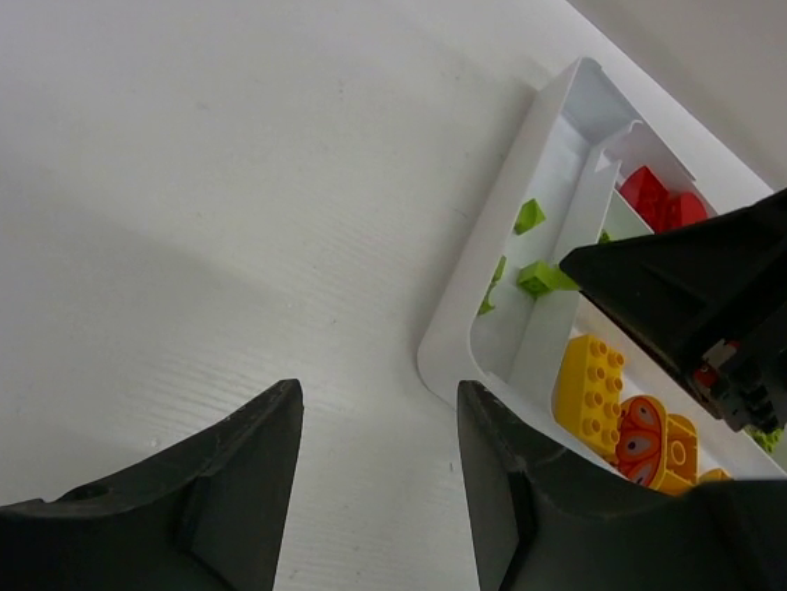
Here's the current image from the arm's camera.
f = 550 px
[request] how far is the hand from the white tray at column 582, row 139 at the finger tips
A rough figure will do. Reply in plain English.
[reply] The white tray at column 582, row 139 sits 34 cm from the gripper's fingertips.
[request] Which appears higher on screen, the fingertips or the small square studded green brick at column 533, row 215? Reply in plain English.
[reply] In the camera image, the small square studded green brick at column 533, row 215 appears higher than the fingertips.
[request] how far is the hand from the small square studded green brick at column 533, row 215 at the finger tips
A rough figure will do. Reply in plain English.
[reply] The small square studded green brick at column 533, row 215 sits 23 cm from the gripper's fingertips.
